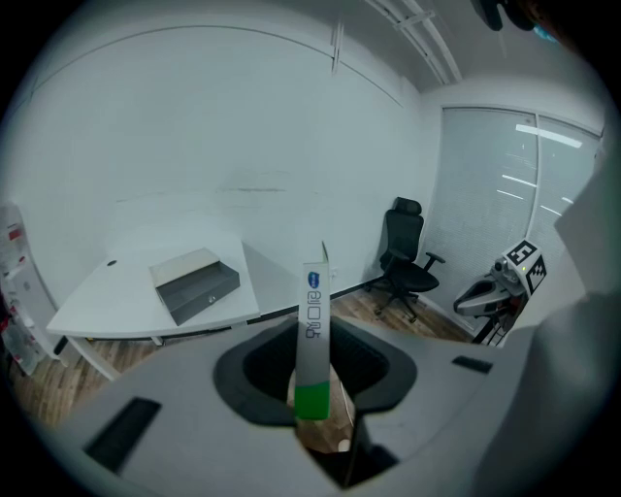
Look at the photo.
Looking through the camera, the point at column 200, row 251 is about 48 cm away.
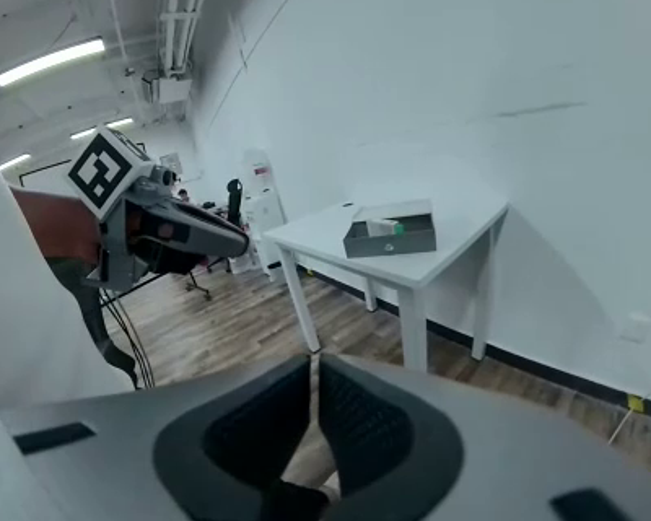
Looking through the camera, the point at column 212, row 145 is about 329 cm away.
